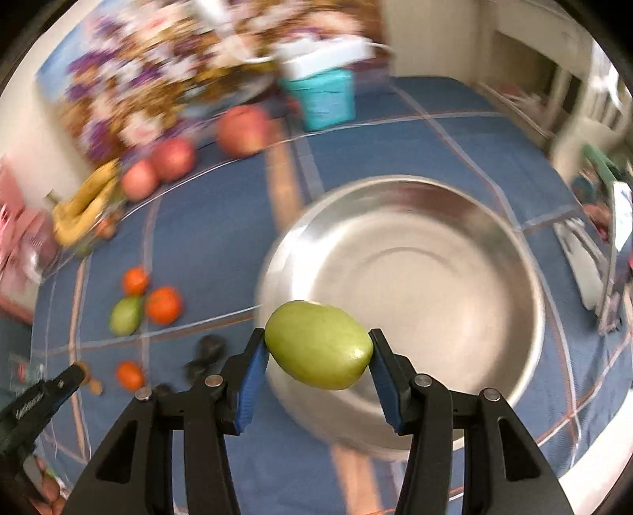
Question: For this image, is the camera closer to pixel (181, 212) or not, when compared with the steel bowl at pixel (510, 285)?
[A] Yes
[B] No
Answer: [B]

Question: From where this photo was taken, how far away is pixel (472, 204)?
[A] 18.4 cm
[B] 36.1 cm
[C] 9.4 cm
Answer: [A]

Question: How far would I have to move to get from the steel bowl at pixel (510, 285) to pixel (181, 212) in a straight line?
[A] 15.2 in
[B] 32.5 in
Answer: [A]

